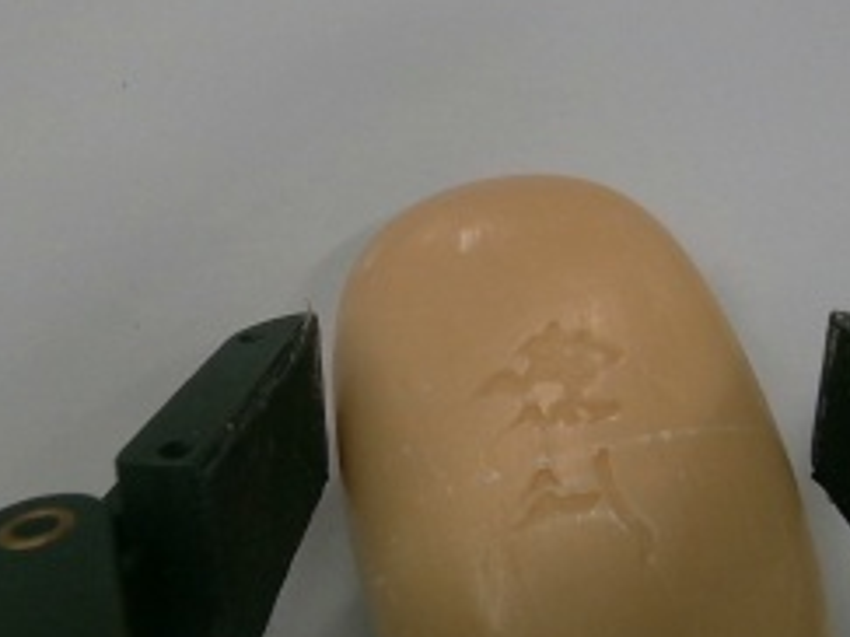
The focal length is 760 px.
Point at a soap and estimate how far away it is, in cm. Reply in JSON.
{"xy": [582, 460], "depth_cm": 8.0}
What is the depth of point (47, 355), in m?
0.122
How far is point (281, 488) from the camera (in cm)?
8.1
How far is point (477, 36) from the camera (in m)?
0.153
